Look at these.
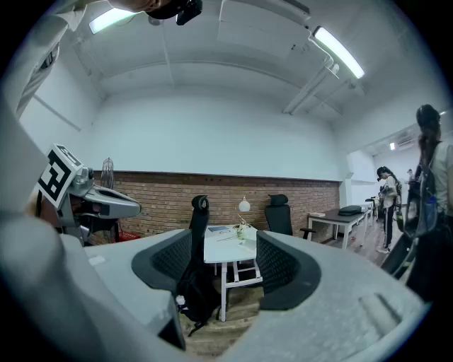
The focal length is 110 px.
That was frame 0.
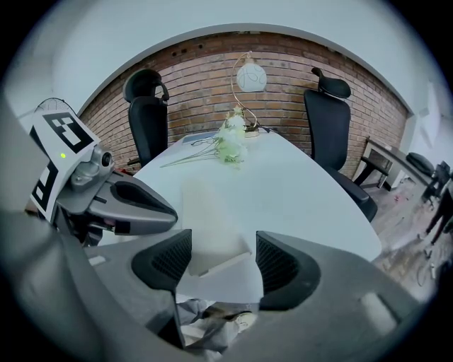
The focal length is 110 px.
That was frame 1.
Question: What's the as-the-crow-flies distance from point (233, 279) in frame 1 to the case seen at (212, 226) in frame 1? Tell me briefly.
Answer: About 0.07 meters.

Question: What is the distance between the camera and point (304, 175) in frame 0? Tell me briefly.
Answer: Looks like 1.60 meters.

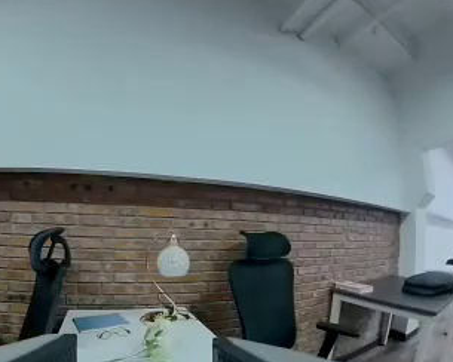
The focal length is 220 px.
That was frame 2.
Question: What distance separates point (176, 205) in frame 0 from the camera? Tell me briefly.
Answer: Estimated at 1.37 meters.

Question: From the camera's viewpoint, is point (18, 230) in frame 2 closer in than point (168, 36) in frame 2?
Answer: Yes.

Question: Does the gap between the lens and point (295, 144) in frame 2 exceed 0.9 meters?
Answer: Yes.

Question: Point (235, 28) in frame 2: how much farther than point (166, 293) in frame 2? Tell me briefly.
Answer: 0.52 meters more distance.

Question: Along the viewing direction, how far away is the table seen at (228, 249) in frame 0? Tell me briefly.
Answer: That's 0.70 meters.

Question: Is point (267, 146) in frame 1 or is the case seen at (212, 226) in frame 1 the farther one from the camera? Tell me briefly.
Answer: That would be point (267, 146) in frame 1.

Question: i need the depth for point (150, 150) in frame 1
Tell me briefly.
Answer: Point (150, 150) in frame 1 sits about 0.40 meters away.

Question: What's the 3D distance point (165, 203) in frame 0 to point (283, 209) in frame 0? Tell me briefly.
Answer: ~1.67 meters

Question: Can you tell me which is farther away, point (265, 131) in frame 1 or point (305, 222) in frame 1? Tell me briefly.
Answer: Point (265, 131) in frame 1 is the more distant one.

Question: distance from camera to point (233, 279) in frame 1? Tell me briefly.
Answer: 0.09 meters or so.

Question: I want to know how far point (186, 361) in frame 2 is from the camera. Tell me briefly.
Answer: 0.54 meters, roughly.

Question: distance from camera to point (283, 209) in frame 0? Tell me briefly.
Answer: Its depth is about 1.42 meters.

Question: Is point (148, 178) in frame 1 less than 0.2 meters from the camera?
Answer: No.

